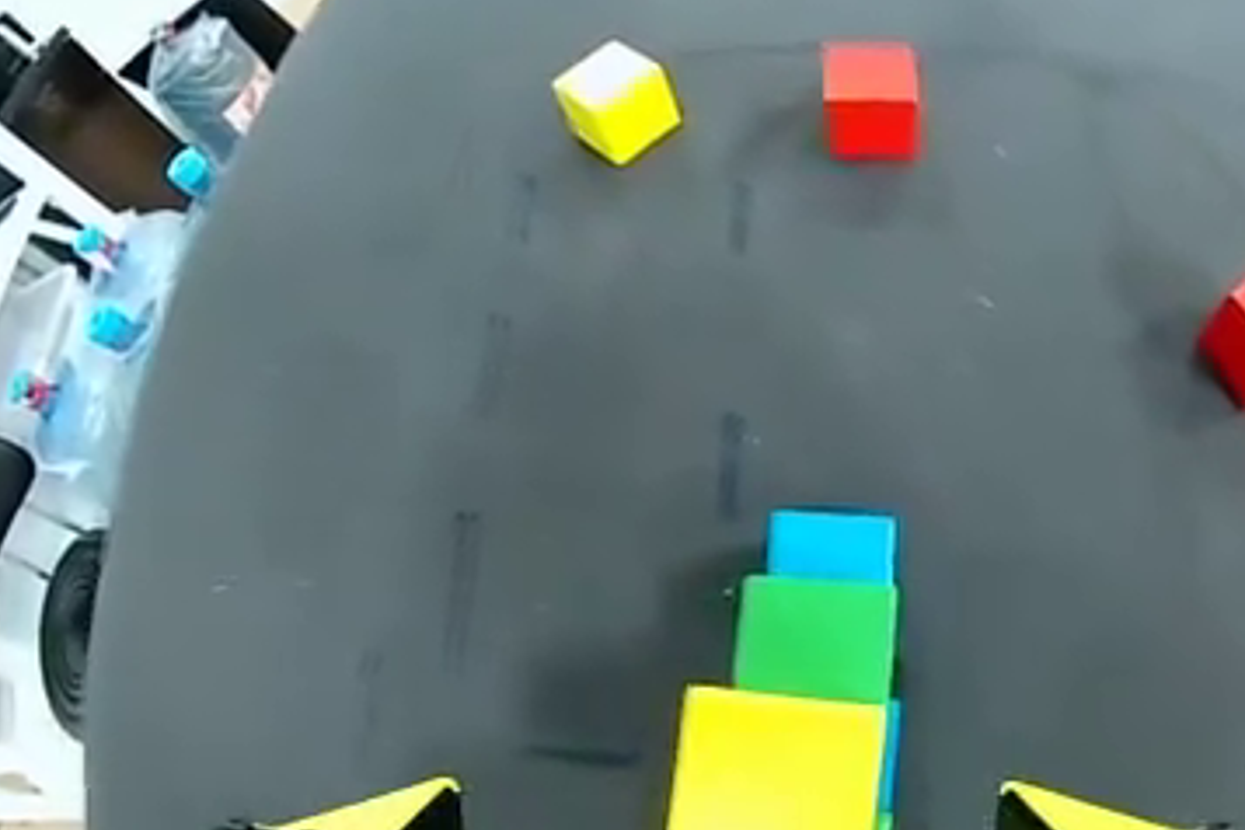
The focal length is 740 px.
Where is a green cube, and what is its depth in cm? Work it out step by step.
Location: (810, 632)
Edges: (736, 632), (896, 645)
Size in pixels = √((896 − 736)² + (645 − 632)²) = 161 px
Actual size ≈ 3.1 cm
Distance = focal length × actual size ÷ size in pixels = 740 × 3.1 ÷ 161 = 14.2 cm
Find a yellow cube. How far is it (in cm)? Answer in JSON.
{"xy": [615, 92], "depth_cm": 22.3}
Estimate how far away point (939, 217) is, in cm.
22.3
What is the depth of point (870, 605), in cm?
13.9
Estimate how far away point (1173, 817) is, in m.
0.166
